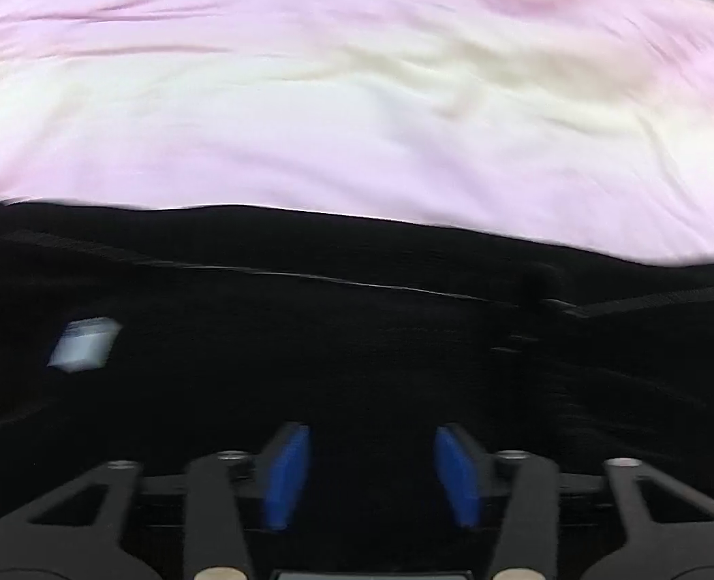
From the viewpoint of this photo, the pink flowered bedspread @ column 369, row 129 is 16.7 inches away.
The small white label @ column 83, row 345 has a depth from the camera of 9.0 inches.
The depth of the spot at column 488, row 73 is 19.1 inches.
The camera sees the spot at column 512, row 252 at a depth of 12.4 inches.
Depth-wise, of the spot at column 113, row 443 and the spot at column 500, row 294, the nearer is the spot at column 113, row 443.
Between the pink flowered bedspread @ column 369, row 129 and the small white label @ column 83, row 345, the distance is 11.7 inches.
